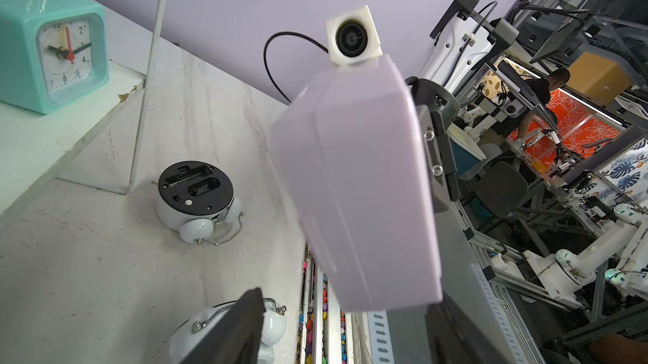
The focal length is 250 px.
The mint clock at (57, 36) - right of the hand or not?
No
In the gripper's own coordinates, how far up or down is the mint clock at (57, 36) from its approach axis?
The gripper should go 3.3 inches up.
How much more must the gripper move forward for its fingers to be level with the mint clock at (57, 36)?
Looks like 4.4 inches.
